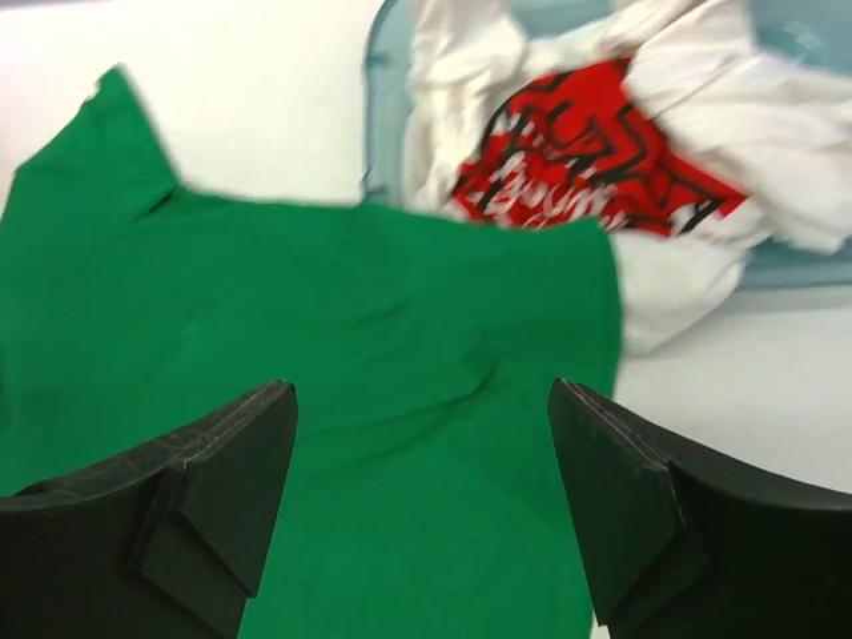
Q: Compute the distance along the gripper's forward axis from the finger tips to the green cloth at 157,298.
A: 23 cm
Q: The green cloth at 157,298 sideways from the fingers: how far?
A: 24 cm left
